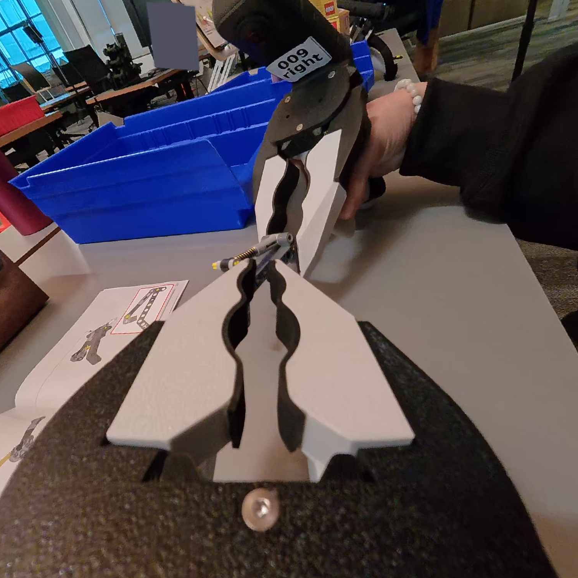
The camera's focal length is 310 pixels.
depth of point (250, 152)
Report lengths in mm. 476mm.
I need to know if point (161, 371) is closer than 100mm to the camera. Yes.
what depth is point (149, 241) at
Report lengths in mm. 380mm.
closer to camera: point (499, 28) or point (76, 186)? Point (76, 186).
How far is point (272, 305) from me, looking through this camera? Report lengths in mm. 250mm.
